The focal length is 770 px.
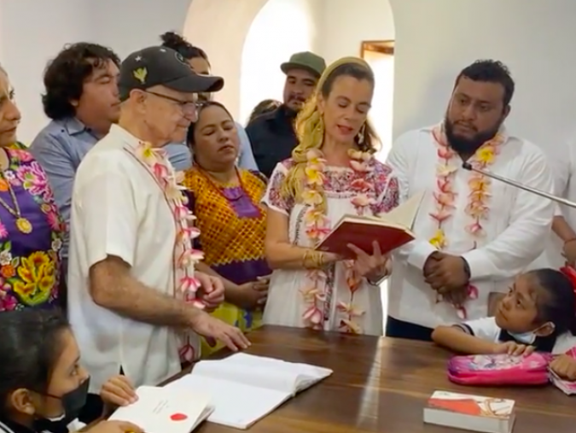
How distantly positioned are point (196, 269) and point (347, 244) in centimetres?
49

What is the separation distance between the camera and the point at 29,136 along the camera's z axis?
3.34m

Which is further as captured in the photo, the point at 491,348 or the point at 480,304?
the point at 480,304

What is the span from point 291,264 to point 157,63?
675mm

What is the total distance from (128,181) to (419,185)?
1158 mm

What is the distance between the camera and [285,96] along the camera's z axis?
3.58 metres

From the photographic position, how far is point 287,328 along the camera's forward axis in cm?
215

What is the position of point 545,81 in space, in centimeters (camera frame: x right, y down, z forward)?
(112, -59, 331)

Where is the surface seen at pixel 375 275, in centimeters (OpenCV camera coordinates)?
(24, 16, 209)

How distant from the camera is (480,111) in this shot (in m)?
2.53

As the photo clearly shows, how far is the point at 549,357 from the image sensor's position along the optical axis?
69.5 inches

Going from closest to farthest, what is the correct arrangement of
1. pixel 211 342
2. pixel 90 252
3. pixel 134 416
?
1. pixel 134 416
2. pixel 90 252
3. pixel 211 342

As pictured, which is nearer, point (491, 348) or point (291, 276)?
point (491, 348)

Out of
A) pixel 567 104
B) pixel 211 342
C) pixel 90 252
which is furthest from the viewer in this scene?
pixel 567 104

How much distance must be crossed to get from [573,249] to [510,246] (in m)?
0.89

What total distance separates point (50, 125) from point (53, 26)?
1.29m

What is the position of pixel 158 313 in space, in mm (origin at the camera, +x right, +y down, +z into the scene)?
(-297, 223, 1760)

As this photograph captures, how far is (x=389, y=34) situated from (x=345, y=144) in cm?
400

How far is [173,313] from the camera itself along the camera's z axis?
70.1 inches

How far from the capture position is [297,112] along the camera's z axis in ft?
11.4

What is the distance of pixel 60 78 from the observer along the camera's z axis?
7.83 ft

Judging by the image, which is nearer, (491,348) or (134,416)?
(134,416)

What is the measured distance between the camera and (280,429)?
55.2 inches
